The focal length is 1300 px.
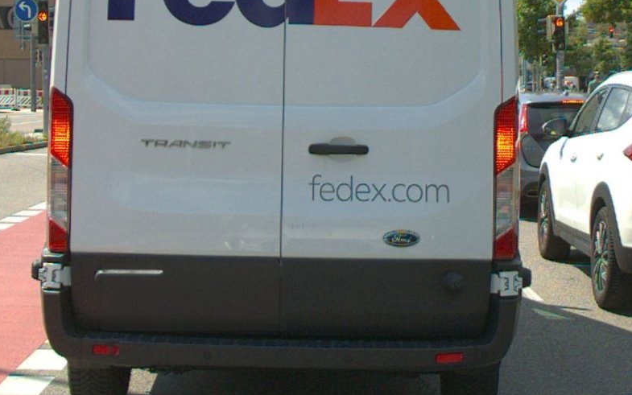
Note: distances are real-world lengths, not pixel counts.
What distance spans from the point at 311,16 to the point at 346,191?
2.23ft

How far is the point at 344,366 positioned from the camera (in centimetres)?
519

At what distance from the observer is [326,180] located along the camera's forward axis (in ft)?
16.9

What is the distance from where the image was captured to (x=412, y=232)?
5.13m

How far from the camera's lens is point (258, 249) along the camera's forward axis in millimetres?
5154

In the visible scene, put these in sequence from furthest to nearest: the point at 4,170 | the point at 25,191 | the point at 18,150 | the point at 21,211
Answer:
the point at 18,150 > the point at 4,170 > the point at 25,191 > the point at 21,211

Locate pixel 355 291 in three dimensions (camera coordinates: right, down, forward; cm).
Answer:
(15, 35, 512)

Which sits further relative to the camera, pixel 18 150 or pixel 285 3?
pixel 18 150

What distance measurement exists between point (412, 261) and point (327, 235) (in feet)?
1.17

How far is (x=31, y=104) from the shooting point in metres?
69.5

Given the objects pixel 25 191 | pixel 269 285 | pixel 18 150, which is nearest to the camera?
pixel 269 285

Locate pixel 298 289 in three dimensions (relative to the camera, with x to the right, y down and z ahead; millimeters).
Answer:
(-69, 340, 5116)

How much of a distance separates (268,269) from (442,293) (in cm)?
68

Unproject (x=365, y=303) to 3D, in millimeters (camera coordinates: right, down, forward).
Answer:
(193, 395, 5135)

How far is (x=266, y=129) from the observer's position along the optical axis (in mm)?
5167

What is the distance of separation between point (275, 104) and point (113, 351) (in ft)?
3.70

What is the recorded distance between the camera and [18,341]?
310 inches

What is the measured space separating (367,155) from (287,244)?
1.49 ft

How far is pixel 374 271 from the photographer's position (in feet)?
16.8

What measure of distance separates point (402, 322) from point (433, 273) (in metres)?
0.22

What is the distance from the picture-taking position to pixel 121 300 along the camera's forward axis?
520cm

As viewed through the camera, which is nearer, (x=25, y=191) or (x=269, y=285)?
(x=269, y=285)
